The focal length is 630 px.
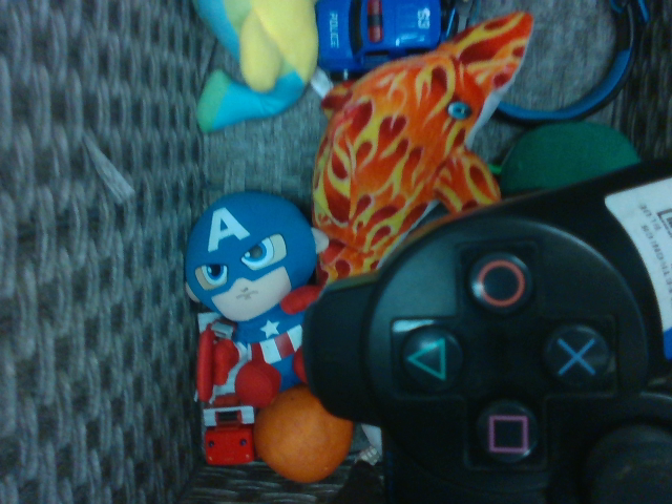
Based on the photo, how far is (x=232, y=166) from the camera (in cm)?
28.8
